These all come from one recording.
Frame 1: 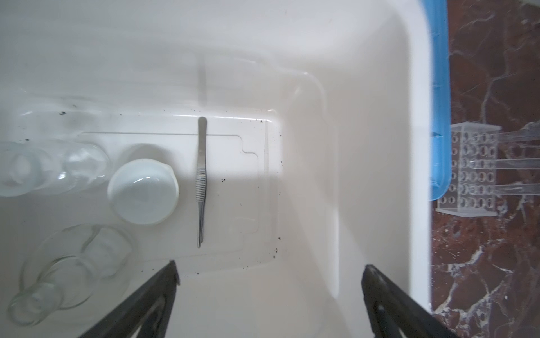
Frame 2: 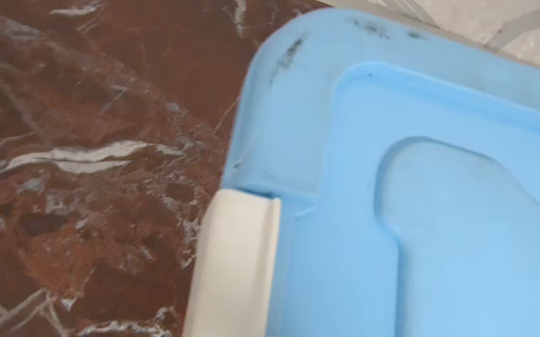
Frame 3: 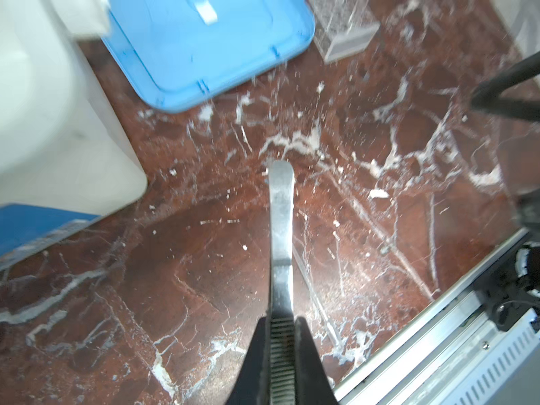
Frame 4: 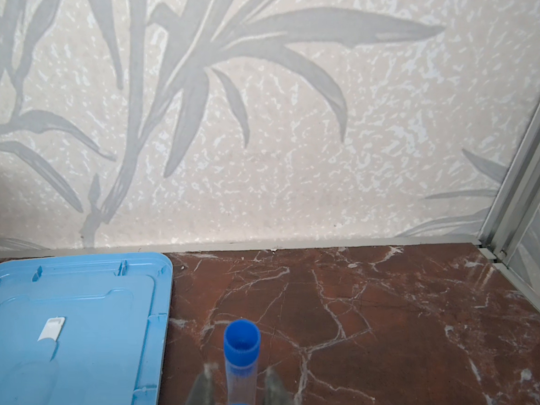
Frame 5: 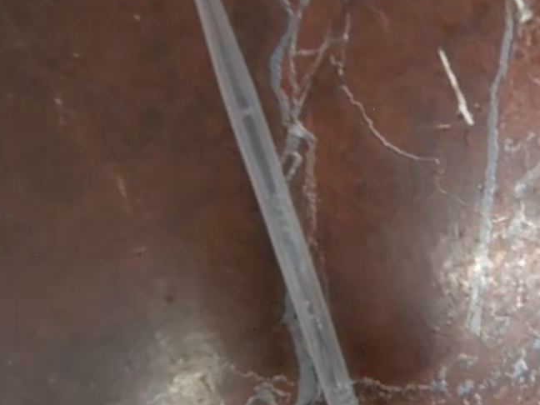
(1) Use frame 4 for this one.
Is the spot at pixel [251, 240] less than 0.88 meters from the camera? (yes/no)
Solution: Yes.
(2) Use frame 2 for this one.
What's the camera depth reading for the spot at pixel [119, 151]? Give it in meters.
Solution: 0.317
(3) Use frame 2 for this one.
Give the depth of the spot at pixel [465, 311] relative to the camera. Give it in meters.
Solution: 0.133
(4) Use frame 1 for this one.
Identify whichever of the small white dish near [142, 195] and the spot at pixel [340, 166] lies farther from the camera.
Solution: small white dish near [142, 195]
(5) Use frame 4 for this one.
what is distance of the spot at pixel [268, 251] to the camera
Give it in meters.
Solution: 0.426
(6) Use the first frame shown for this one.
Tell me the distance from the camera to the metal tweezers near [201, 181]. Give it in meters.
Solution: 0.233
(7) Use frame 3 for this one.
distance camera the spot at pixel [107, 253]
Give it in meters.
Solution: 0.244
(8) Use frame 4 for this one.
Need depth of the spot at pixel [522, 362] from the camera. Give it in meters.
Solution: 0.318
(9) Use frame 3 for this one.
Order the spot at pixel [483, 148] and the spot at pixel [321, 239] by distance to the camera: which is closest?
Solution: spot at pixel [321, 239]
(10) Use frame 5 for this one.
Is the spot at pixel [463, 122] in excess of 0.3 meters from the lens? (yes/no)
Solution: No.
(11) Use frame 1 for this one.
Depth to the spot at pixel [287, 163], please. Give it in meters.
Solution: 0.242
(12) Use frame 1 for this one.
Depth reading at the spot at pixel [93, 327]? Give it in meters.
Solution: 0.060
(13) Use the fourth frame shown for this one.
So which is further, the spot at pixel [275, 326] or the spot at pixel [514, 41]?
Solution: spot at pixel [514, 41]
